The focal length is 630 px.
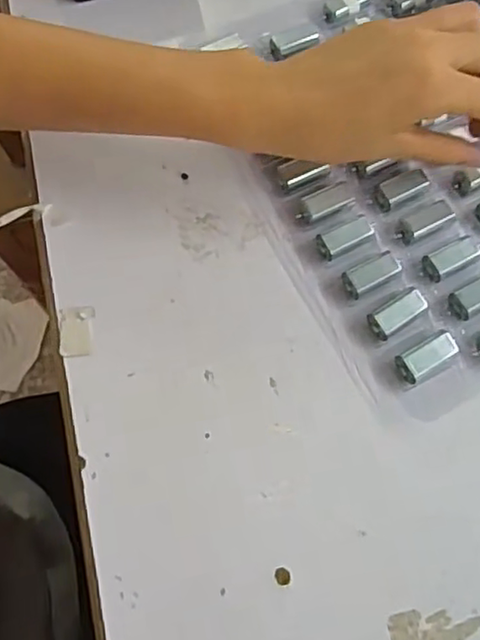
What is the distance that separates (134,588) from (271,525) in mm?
60

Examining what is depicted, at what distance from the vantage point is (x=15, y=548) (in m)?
0.40

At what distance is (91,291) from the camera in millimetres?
320

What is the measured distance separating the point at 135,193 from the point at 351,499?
189mm

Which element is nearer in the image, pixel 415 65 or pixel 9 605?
pixel 415 65

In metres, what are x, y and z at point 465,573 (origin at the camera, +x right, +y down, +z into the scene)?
(0.096, 0.106, 0.272)

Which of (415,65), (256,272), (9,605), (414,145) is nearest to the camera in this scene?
(415,65)

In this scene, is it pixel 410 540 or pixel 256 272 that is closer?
pixel 410 540

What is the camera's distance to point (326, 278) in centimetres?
31.9

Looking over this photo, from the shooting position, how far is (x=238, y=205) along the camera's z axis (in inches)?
13.11

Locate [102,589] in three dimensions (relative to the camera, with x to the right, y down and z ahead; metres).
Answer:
(-0.054, 0.107, 0.276)

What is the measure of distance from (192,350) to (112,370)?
38mm

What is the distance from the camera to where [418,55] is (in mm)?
261

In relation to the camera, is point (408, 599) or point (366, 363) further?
point (366, 363)

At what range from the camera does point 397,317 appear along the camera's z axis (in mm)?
299

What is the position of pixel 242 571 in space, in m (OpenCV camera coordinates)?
(0.002, 0.103, 0.276)

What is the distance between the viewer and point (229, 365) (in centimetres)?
30.6

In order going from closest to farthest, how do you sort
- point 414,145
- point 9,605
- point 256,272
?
point 414,145
point 256,272
point 9,605

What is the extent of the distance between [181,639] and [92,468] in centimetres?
7.8

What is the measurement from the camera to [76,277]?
32.4cm

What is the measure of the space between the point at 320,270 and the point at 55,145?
161 millimetres

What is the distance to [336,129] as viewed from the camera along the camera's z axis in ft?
0.92

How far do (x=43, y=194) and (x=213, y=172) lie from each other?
0.09 meters
